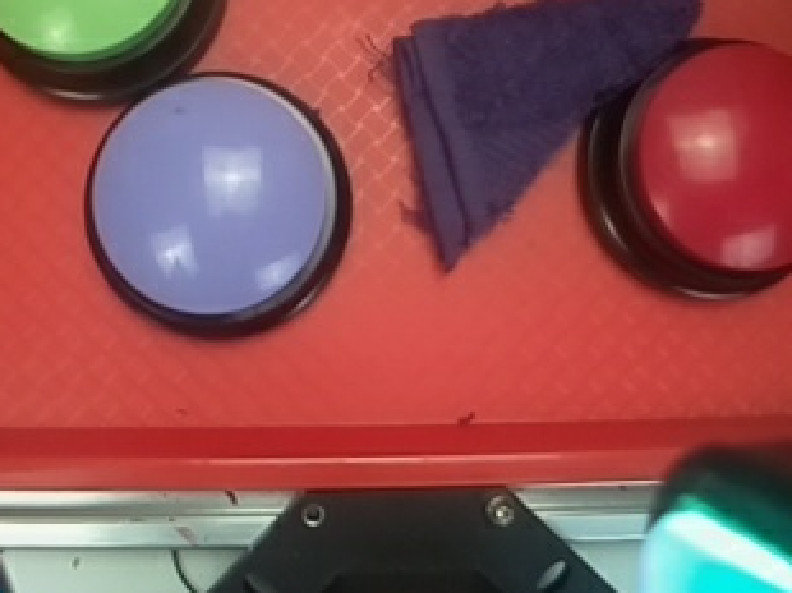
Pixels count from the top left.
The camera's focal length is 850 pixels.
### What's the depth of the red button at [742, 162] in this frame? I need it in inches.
10 in

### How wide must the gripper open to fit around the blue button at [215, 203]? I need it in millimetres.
77 mm

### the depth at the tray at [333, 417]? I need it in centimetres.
28 cm

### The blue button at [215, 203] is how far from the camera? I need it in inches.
10 in

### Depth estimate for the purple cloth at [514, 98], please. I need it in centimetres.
27 cm

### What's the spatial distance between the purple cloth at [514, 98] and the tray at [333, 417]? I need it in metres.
0.12 m

